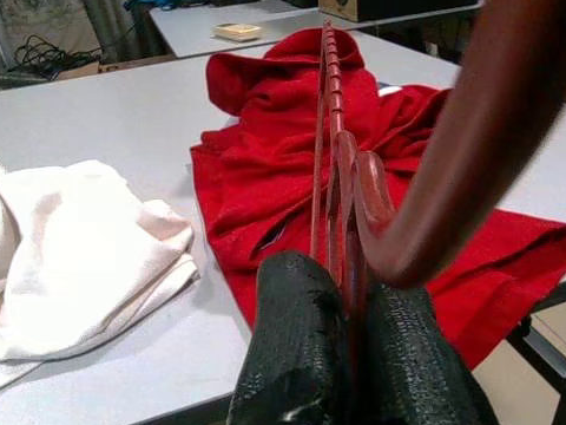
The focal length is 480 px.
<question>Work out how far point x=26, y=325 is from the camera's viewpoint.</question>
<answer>0.246 meters</answer>
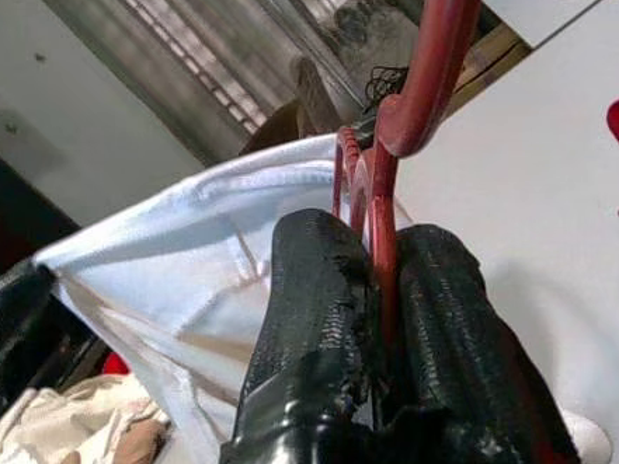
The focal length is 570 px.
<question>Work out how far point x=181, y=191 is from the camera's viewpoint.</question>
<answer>0.318 meters</answer>
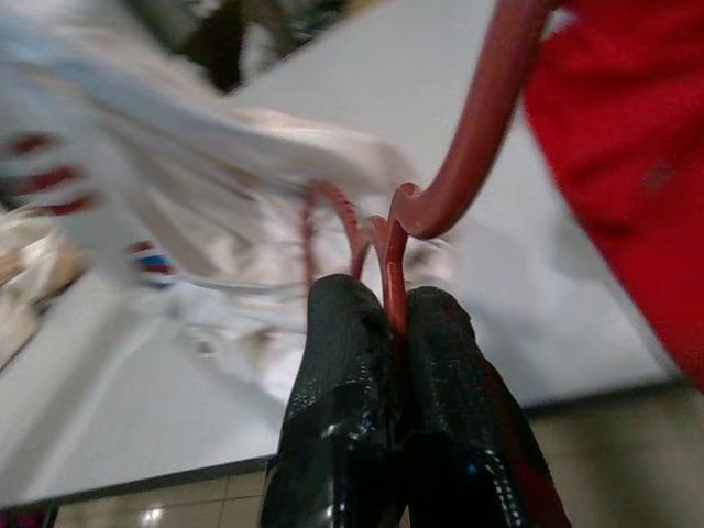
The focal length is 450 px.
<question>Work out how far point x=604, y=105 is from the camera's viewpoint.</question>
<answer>0.250 meters</answer>
